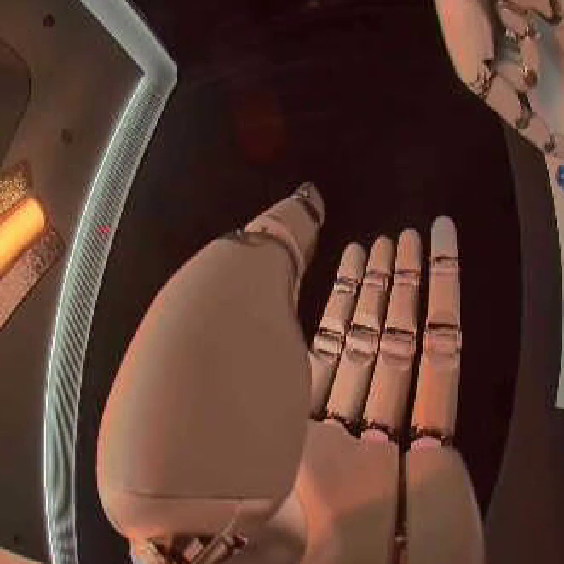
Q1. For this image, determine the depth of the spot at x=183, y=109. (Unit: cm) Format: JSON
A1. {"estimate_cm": 121.9}

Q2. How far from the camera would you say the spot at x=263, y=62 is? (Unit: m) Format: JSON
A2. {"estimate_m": 1.059}

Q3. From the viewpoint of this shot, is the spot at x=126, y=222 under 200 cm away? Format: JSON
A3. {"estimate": true}

